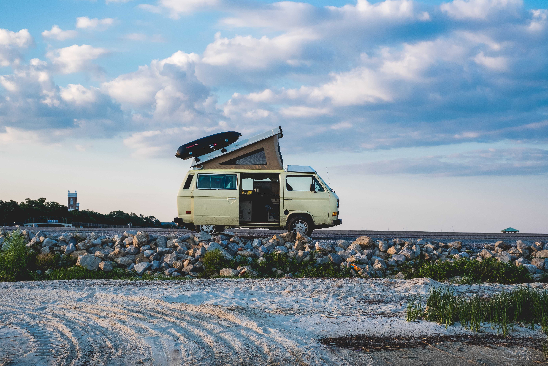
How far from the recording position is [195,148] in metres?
14.0

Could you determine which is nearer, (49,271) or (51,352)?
(51,352)

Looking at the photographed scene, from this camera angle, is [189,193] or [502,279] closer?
[502,279]

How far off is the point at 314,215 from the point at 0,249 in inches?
339

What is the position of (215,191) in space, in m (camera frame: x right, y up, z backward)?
(-1.80, -0.25, -13.73)

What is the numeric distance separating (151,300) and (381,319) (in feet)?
10.9

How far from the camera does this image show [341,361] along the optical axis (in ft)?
13.6

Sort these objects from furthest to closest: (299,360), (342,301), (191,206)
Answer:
(191,206) → (342,301) → (299,360)

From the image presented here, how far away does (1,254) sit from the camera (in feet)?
33.3

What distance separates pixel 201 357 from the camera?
13.9ft

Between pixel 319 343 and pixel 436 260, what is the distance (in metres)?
7.02

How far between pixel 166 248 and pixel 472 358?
789cm

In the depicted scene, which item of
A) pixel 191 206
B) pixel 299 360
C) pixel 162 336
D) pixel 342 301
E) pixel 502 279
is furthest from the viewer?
pixel 191 206

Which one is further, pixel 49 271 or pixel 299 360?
pixel 49 271

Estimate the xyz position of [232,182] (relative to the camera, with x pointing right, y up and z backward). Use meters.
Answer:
(-1.28, 0.01, -13.79)

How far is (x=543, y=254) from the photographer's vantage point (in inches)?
428

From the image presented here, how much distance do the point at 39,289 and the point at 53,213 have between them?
5604 centimetres

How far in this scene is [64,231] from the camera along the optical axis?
54.1 ft

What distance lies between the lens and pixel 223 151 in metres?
14.0

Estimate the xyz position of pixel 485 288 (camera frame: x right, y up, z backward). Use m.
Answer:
(3.69, -1.84, -7.76)

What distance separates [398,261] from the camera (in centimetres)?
1055

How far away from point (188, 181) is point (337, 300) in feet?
27.1

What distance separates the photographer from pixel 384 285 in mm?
7949
